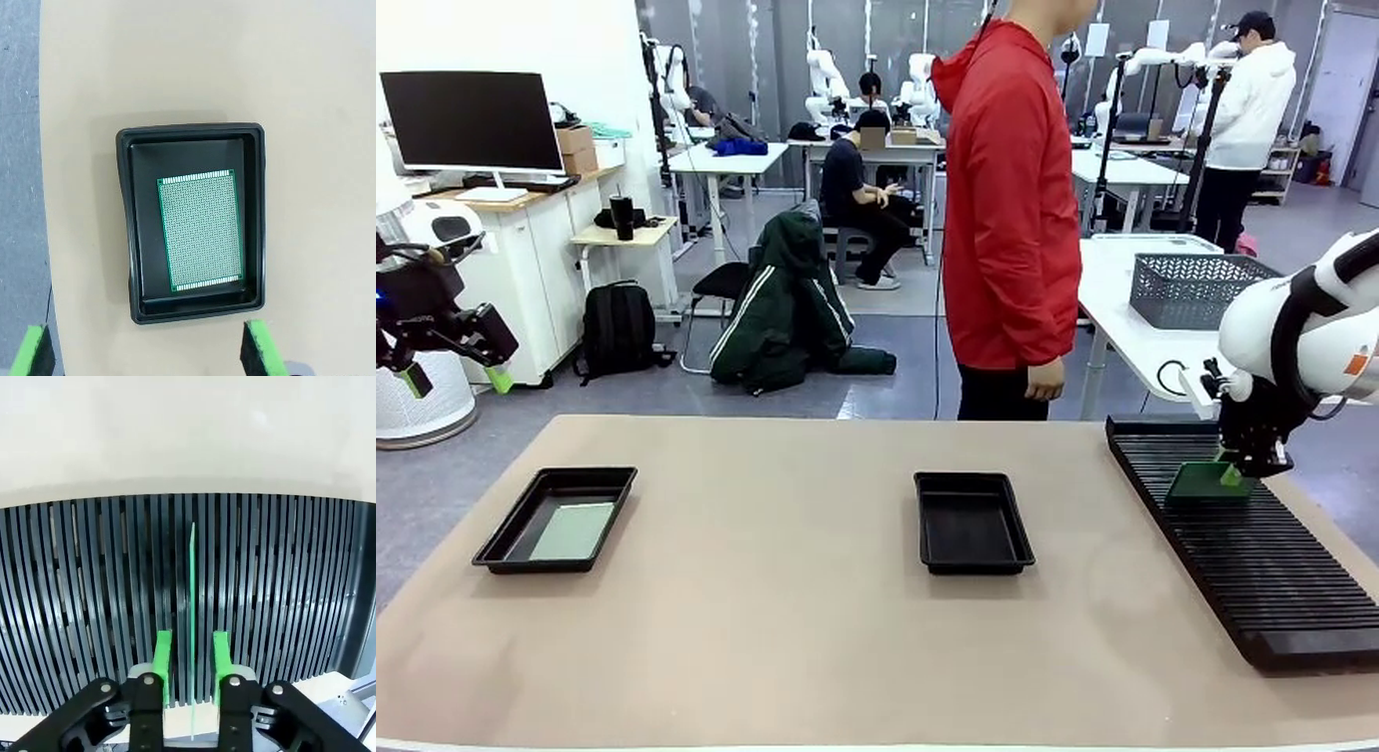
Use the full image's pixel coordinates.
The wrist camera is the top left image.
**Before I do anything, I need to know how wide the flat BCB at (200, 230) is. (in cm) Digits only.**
7.8

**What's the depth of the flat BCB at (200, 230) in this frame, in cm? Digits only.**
36.1

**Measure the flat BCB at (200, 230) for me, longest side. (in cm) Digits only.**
11.7

